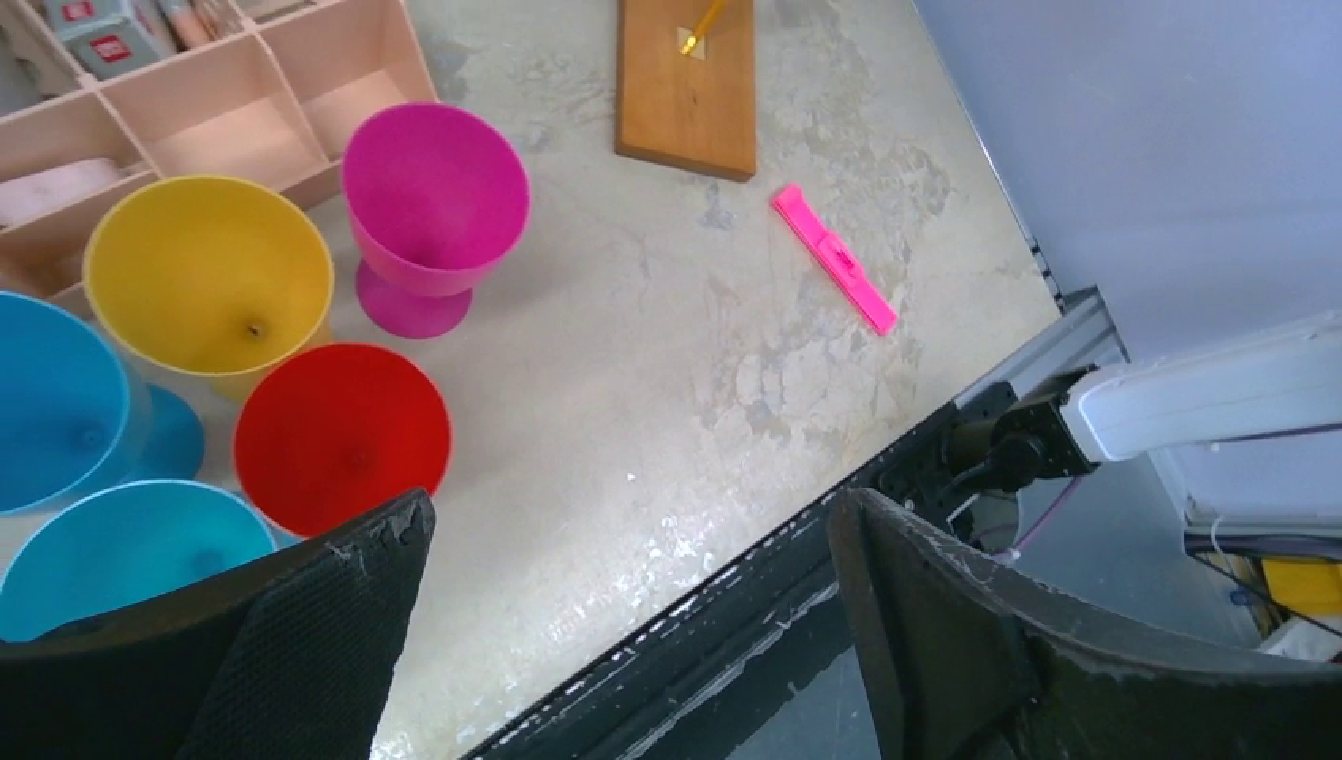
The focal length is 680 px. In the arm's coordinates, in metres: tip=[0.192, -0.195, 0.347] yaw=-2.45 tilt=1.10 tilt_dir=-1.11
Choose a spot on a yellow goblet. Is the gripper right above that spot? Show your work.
Yellow goblet: pixel (209, 273)
Going straight down, the gripper lands at: (457, 524)
Error right in the image ~ -0.136 m
Error up in the image ~ 0.114 m
Image right, in the arm's axes = (cos(yaw), sin(yaw)) = (cos(-2.45), sin(-2.45)) = (-0.770, -0.638)
Image up, in the arm's axes = (-sin(yaw), cos(yaw)) = (0.638, -0.770)
Move = error right * image right + error up * image up = -0.136 * (-0.770, -0.638) + 0.114 * (0.638, -0.770) = (0.177, -0.001) m
Target = tip + move = (0.192, -0.195) + (0.177, -0.001) = (0.369, -0.196) m
Distance to move = sqrt(0.177**2 + (-0.001)**2) = 0.177 m
Lined up (within 0.02 m)? 0.177 >= 0.02, so no
